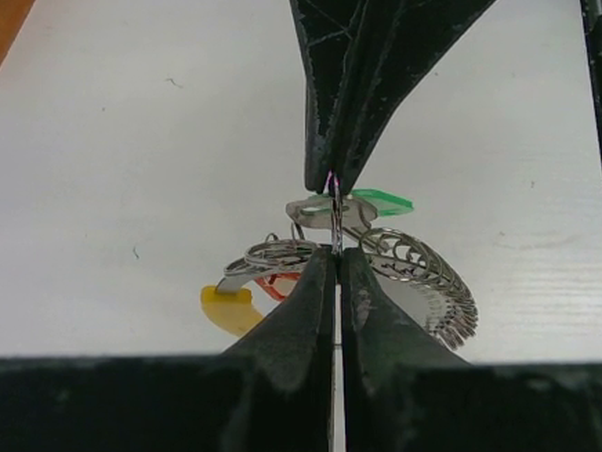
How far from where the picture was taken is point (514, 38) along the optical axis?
0.372 m

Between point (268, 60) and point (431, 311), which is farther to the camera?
point (268, 60)

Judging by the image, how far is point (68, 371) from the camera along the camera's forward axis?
0.117 feet

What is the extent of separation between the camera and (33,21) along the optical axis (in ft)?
1.550

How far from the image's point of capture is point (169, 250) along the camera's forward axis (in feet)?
1.217

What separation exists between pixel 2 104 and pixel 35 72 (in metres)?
0.036

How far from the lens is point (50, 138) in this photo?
1.390 ft

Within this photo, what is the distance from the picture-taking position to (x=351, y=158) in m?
0.122

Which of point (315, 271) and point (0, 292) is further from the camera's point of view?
point (0, 292)

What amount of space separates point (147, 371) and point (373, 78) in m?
0.076

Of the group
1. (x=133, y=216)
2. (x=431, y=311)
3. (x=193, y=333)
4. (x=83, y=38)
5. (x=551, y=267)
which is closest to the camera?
(x=431, y=311)

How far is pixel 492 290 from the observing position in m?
0.318

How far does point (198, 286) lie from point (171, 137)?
11.6cm

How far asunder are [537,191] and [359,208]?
0.738 ft

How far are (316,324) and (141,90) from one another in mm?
375

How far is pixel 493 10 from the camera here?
383mm

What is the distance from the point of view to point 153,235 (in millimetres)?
378

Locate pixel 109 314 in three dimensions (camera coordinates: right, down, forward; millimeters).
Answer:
(-123, 56, 365)

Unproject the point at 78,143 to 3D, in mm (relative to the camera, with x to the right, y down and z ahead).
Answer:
(-168, -63, 417)

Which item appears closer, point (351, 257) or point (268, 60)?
point (351, 257)

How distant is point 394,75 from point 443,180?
0.262 m

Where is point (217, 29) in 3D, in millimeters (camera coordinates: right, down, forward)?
(-67, -158, 429)

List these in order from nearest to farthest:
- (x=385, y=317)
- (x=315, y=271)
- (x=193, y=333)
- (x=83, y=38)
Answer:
(x=385, y=317), (x=315, y=271), (x=193, y=333), (x=83, y=38)
